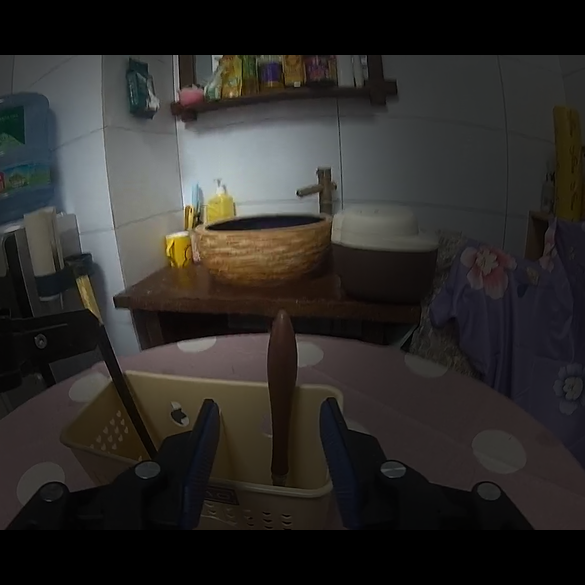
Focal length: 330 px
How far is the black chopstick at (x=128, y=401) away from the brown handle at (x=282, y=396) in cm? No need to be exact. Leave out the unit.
10
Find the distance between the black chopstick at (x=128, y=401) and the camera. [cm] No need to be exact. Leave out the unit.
18
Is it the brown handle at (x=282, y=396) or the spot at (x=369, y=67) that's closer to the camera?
brown handle at (x=282, y=396)
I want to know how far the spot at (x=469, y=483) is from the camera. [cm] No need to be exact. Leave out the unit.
25
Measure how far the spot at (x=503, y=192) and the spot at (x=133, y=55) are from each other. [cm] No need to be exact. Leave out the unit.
130
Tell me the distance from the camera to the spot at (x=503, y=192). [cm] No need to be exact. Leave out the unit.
94
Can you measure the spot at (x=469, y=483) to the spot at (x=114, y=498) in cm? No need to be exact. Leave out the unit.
32
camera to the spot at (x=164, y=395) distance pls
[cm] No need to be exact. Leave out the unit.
19
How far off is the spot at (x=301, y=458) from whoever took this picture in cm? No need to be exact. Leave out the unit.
18
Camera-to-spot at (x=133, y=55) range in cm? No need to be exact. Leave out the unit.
77
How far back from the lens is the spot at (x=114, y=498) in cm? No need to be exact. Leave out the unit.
6
